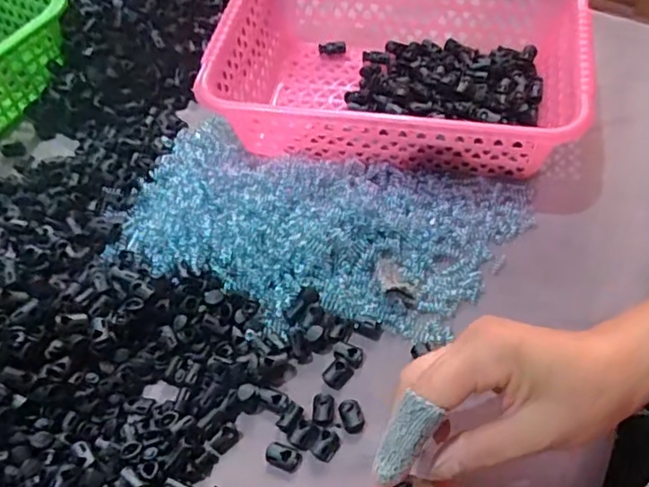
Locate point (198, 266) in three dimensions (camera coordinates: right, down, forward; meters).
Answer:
(-0.093, 0.020, 0.450)

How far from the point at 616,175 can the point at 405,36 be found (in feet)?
0.833

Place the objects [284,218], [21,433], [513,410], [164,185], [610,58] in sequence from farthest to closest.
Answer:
[610,58] → [164,185] → [284,218] → [21,433] → [513,410]

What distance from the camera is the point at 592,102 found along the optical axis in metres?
0.432

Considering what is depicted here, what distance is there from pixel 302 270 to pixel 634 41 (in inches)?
16.64

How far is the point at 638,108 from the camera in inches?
21.05

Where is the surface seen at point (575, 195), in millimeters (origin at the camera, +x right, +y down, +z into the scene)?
(213, -39, 482)

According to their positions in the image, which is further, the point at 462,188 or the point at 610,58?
the point at 610,58

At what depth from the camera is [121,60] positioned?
61.1 cm

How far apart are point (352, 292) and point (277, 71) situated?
11.02 inches

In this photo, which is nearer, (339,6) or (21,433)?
(21,433)

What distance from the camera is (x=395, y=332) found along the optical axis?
0.417 metres

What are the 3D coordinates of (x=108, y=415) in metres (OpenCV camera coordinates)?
(-0.145, 0.119, 0.396)

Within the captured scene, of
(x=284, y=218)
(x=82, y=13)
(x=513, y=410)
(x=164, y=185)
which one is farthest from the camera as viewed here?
(x=82, y=13)

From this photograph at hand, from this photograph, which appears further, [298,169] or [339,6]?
[339,6]

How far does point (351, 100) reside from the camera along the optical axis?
0.567 metres

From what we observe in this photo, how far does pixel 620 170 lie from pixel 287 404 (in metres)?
0.348

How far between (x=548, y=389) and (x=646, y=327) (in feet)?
0.238

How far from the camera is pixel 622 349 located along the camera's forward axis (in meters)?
0.273

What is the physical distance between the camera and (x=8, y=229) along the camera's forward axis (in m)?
0.477

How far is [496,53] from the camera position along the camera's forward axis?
22.81 inches

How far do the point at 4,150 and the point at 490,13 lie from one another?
491mm

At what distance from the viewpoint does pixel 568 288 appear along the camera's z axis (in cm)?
42.8
